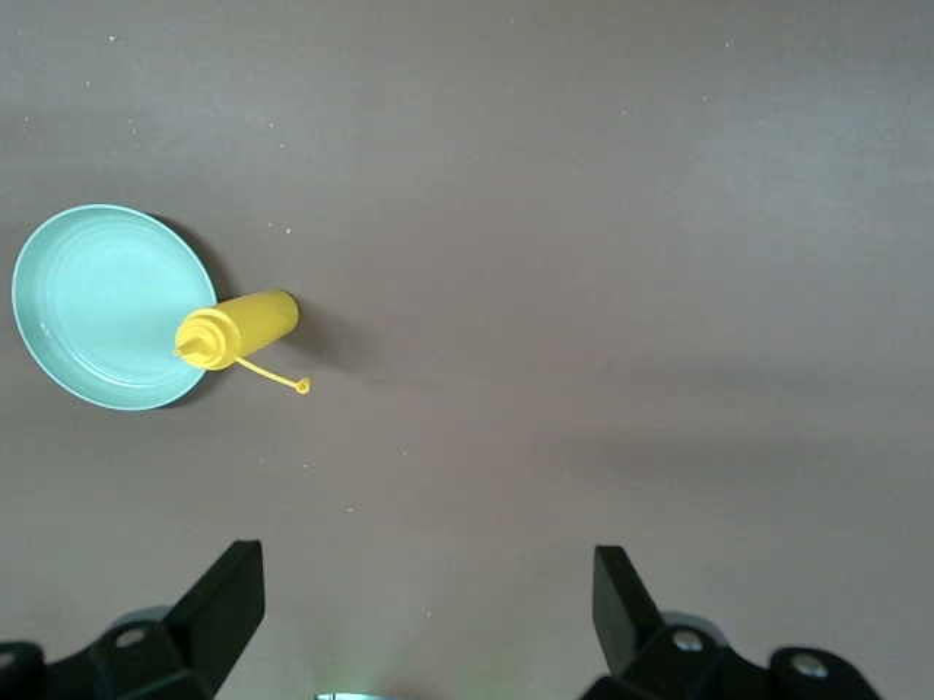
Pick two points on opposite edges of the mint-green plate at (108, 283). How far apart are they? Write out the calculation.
Real size ≈ 19.6 cm
Edges: (95, 402), (127, 209)
Apparent size = √((127 - 95)² + (402 - 209)²) = 196 px
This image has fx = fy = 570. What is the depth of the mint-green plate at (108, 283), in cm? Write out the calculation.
Depth = focal length × real size / apparent size = 570 × 19.6 / 196 = 57.0 cm
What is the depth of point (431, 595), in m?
0.622
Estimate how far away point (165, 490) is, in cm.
60.6
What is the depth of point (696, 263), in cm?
53.0
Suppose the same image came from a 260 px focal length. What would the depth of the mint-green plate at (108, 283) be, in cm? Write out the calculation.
Depth = focal length × real size / apparent size = 260 × 19.6 / 196 = 26.0 cm
